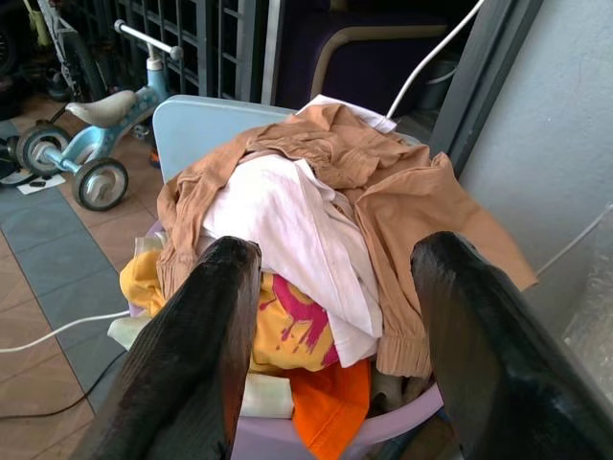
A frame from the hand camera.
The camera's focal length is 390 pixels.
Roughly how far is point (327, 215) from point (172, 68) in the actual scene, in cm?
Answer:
140.1
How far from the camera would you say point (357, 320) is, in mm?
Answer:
265
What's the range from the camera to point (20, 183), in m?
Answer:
1.273
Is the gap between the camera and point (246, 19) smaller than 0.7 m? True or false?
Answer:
False.
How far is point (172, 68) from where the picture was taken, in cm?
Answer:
146.1
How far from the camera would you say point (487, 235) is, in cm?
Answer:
38.6
